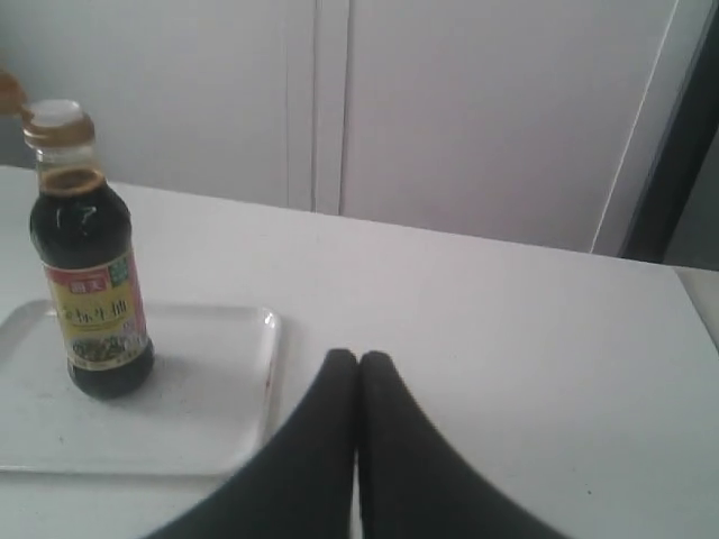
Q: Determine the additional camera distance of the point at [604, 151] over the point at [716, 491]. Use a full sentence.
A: The range offset of the point at [604, 151] beyond the point at [716, 491] is 638 millimeters.
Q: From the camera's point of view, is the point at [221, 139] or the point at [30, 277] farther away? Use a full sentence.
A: When the point at [30, 277] and the point at [221, 139] are compared by camera distance, the farther is the point at [221, 139].
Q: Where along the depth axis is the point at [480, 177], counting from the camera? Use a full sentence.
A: Seen from the camera, the point at [480, 177] lies at a depth of 1148 millimeters.
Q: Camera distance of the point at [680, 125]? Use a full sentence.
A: The estimated depth of the point at [680, 125] from the camera is 1011 millimeters.
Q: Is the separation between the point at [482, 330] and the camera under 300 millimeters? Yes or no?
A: No.
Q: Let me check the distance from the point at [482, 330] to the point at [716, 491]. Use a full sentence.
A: Measured point to point, the point at [482, 330] and the point at [716, 491] are 229 millimeters apart.
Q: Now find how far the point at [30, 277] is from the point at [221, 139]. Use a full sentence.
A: The distance from the point at [221, 139] to the point at [30, 277] is 687 millimeters.
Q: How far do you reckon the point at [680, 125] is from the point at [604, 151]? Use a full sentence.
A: The vector from the point at [680, 125] to the point at [604, 151] has a length of 129 millimeters.
